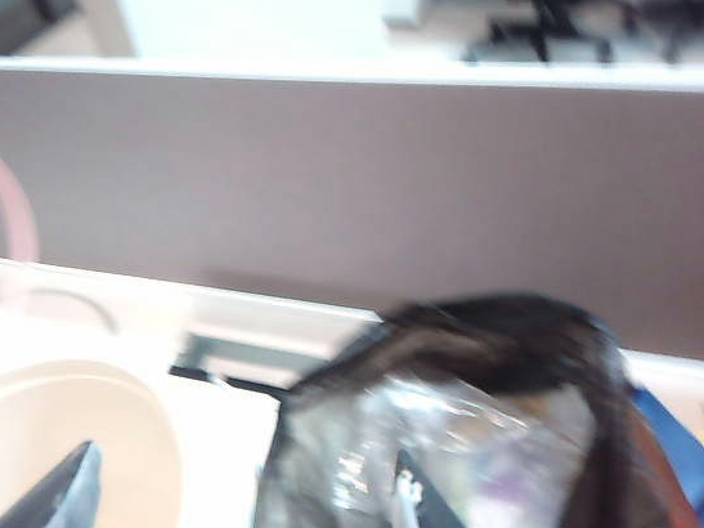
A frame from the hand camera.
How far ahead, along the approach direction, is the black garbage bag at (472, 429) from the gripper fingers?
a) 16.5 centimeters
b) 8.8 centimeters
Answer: a) 16.5 centimeters
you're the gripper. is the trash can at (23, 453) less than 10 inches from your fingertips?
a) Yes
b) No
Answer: b) No
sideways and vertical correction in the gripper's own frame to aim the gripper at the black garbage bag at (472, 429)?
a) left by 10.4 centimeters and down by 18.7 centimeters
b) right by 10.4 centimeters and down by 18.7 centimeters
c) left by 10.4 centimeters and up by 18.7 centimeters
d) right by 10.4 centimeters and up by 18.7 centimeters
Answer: b) right by 10.4 centimeters and down by 18.7 centimeters
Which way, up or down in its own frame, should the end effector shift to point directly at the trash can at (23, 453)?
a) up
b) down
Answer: b) down
